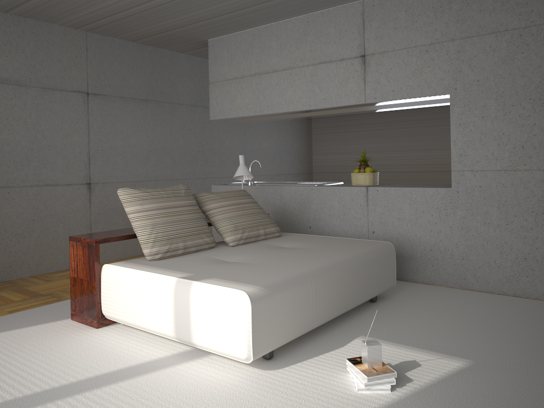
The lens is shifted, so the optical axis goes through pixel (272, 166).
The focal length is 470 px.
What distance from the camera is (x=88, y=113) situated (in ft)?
20.8

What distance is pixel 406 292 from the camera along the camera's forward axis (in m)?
4.61

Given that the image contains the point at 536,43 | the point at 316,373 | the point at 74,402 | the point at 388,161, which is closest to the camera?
the point at 74,402

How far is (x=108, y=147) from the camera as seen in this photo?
656 centimetres

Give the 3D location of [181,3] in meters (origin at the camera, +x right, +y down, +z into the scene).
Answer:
(-1.02, -1.85, 5.33)

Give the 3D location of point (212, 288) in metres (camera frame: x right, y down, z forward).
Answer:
(-0.38, 0.78, 3.02)

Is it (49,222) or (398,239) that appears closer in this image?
(398,239)

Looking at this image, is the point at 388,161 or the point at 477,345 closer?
the point at 477,345

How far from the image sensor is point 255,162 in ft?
29.8

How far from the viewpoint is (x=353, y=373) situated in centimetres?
276

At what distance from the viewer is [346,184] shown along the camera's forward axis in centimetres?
608

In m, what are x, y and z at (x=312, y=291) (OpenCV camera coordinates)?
(0.29, 0.89, 3.34)

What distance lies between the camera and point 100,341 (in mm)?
3485

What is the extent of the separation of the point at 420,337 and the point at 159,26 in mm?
4879

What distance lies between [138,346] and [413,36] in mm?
3970

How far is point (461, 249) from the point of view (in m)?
4.72

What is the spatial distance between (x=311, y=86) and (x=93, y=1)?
2670mm

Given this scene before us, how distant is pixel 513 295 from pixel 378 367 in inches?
93.7

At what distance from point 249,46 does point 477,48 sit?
2.98m

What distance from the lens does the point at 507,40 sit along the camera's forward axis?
4.43 metres

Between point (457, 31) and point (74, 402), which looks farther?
point (457, 31)

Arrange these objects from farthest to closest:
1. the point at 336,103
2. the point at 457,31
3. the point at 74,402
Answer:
the point at 336,103 > the point at 457,31 > the point at 74,402

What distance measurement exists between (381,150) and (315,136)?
1622 millimetres
